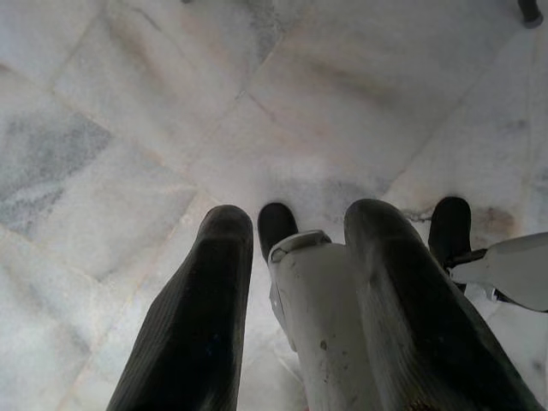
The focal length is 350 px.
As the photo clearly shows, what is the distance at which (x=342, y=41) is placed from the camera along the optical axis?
1.968 ft

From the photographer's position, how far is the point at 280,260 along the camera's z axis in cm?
30.7

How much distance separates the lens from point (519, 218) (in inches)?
24.99

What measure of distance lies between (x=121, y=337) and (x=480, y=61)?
2.656 feet

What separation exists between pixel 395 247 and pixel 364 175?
0.56 m

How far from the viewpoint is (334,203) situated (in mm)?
624

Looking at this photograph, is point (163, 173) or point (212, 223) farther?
point (163, 173)

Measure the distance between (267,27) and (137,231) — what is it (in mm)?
421

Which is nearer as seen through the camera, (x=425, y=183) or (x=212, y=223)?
(x=212, y=223)

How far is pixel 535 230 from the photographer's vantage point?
637 millimetres

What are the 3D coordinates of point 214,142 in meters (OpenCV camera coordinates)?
(-0.108, -0.109, 0.611)

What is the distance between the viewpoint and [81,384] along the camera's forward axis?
638 millimetres

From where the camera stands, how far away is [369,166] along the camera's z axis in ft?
2.04

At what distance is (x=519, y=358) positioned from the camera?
2.114ft

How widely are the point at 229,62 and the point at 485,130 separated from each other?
46.7cm

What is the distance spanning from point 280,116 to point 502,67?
15.61 inches

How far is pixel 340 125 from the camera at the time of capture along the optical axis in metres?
0.61

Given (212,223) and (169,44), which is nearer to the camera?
(212,223)

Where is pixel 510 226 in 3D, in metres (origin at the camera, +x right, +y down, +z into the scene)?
(0.428, 0.040, 0.635)

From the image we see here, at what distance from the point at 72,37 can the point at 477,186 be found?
0.75m

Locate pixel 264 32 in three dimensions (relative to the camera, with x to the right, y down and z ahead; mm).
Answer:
(-21, -295, 595)
